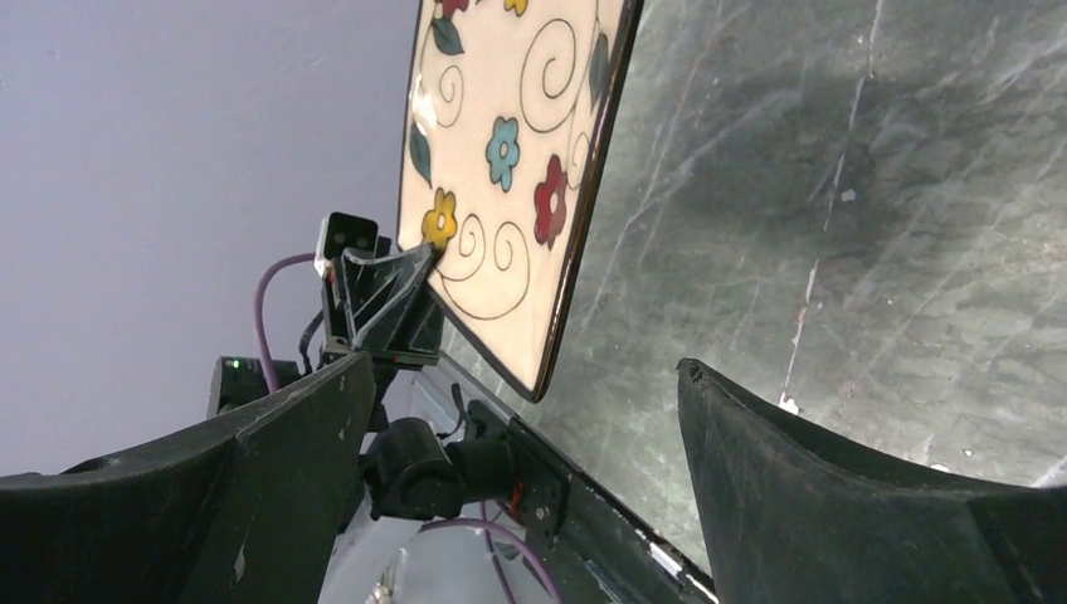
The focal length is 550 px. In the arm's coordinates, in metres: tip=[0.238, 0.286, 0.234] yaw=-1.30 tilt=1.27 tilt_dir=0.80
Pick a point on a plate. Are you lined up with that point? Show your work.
Plate: at (516, 164)
Going straight down, the gripper lands at: (917, 363)
Gap right in the picture ≈ -0.085 m
Gap up in the picture ≈ 0.092 m
Picture right, in the arm's axes = (cos(yaw), sin(yaw)) = (cos(-1.30), sin(-1.30)) = (0.267, -0.964)
Picture up, in the arm's axes = (-sin(yaw), cos(yaw)) = (0.964, 0.267)
Move = gap right × picture right + gap up × picture up = -0.085 × (0.267, -0.964) + 0.092 × (0.964, 0.267) = (0.066, 0.107) m
Goal = tip + move = (0.238, 0.286) + (0.066, 0.107) = (0.304, 0.393) m
Distance to move = √(0.066² + 0.107²) = 0.126 m
Lined up (within 0.02 m)? 0.126 ≥ 0.02, so no
